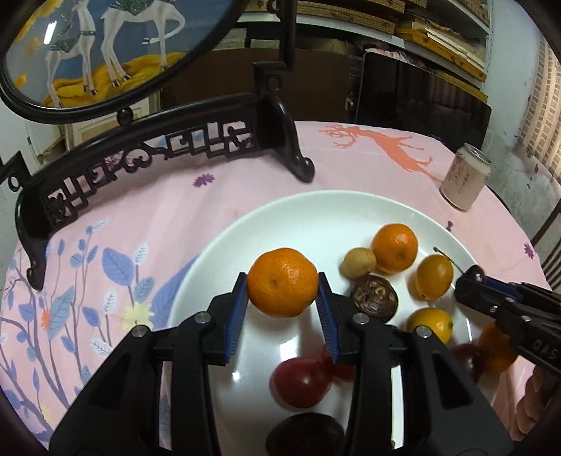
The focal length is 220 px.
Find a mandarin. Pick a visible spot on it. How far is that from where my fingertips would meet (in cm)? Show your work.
Where the fingertips would meet: at (280, 278), depth ~ 13.1 cm
Mandarin: at (282, 282), depth ~ 10.1 cm
Forward = object depth - fingertip depth = 10.1 - 13.1 = -3.0 cm
Right of the fingertips ~ 0.1 cm
Down from the fingertips ~ -0.6 cm
Total distance = sqrt(forward**2 + right**2 + down**2) = sqrt((-3.0)**2 + 0.1**2 + (-0.6)**2) = 3.1 cm
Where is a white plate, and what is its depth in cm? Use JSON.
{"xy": [315, 210], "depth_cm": 18.5}
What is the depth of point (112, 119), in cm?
67.7
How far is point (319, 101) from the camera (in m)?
0.84
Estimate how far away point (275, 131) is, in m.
0.26
